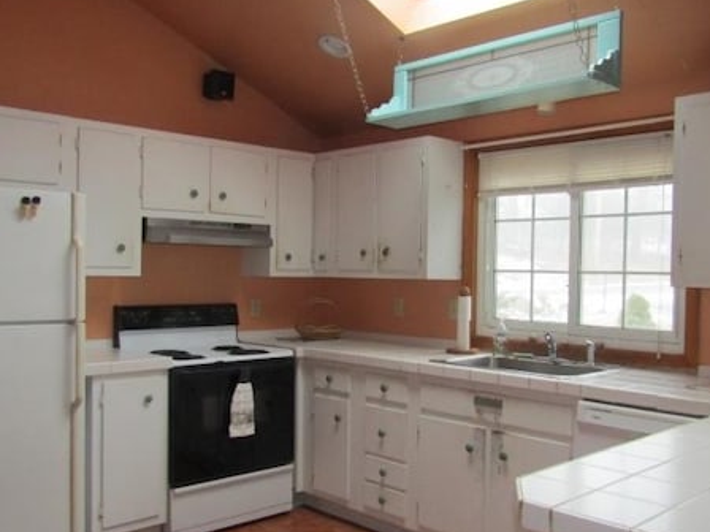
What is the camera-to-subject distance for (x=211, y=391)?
3.65m

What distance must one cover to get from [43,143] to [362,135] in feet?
6.31

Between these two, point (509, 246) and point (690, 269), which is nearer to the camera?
point (690, 269)

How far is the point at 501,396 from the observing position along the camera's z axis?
123 inches

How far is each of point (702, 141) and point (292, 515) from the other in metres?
2.76

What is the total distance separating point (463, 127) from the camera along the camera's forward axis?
4.11 meters

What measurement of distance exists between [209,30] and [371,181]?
1.21m

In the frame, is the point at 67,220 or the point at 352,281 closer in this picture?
the point at 67,220

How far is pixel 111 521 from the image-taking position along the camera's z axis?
3329mm

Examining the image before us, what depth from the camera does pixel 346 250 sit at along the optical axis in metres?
4.34

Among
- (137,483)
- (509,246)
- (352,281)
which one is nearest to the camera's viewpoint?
(137,483)

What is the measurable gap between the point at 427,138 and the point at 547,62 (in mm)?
1482

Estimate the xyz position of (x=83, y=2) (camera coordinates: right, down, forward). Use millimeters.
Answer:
(-1397, -1357, 3878)

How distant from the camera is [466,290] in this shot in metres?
3.89

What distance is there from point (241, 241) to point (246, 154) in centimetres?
50

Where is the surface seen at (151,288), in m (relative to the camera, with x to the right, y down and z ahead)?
(-1.13, 0.13, 4.11)

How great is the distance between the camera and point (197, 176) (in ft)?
13.1

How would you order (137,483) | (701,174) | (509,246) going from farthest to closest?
(509,246) > (137,483) > (701,174)

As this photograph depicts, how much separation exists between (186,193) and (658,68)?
2.40 meters

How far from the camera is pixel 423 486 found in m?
3.45

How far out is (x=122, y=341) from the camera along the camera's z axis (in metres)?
3.90

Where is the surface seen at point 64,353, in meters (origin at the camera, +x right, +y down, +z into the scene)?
(-1.17, 0.36, 3.00)

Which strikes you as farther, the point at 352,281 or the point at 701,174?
the point at 352,281
